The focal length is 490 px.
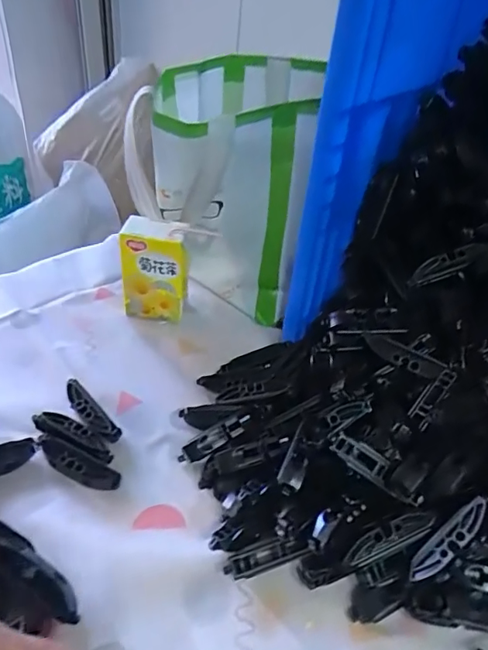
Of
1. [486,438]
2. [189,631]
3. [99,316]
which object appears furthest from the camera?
[99,316]

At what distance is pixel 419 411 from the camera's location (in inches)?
15.22

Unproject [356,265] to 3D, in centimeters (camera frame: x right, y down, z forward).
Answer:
(10.8, -5.7, 47.2)

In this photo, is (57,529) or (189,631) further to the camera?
(57,529)

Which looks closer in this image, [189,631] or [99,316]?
[189,631]

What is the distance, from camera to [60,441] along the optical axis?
0.404m

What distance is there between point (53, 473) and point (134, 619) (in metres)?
0.135

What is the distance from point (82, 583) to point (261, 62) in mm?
512

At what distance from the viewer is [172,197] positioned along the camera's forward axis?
0.521 meters

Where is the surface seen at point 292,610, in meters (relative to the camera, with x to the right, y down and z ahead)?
(0.033, 0.197, 0.340)

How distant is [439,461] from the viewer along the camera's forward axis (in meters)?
0.352

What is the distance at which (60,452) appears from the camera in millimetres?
398

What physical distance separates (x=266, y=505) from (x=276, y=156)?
32.2 centimetres

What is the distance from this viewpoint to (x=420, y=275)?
0.437 m

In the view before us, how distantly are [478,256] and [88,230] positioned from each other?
77.5cm

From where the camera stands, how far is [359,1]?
313 mm

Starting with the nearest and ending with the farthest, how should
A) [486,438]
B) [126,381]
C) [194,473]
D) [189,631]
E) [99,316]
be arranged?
[189,631] → [486,438] → [194,473] → [126,381] → [99,316]

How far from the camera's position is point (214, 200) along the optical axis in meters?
0.526

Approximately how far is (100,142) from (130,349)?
0.634m

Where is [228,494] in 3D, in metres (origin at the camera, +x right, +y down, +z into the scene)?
(-0.012, 0.134, 0.389)

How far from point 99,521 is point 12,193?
2.610 feet

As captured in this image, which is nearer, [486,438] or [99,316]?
[486,438]

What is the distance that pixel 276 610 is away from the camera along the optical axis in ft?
1.112
